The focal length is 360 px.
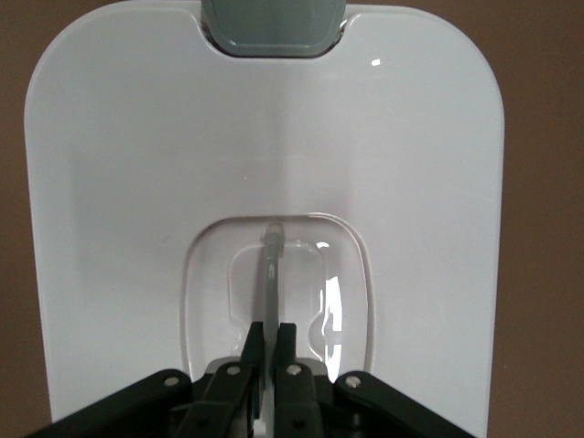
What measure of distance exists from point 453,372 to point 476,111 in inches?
5.97

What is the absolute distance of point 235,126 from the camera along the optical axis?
0.182 meters

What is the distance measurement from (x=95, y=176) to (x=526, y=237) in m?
0.382

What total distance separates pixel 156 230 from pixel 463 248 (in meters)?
0.167

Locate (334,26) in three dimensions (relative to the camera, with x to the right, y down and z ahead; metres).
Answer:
(0.021, -0.096, 0.175)

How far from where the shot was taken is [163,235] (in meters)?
0.183

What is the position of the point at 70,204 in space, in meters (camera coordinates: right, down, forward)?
(-0.112, -0.007, 0.179)

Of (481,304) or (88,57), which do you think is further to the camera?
(481,304)

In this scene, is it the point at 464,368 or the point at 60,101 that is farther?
the point at 464,368

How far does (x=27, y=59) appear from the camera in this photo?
1.075 feet

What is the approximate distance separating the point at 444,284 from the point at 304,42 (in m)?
0.151

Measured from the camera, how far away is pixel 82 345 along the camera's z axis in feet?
0.612

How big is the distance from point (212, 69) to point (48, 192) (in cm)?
10.3

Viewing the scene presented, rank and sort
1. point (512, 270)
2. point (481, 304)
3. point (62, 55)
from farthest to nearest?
point (512, 270) → point (481, 304) → point (62, 55)

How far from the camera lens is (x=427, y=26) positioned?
180mm

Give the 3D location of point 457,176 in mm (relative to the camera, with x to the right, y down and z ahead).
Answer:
(91, -23, 194)

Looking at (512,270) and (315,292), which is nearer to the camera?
(315,292)

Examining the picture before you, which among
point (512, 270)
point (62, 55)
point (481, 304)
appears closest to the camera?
point (62, 55)

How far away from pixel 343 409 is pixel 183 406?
1.93 inches

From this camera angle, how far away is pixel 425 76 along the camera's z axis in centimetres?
18.6

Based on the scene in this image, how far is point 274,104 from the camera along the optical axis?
0.182 metres

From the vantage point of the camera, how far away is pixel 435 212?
0.643 ft

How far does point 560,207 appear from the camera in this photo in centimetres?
35.5
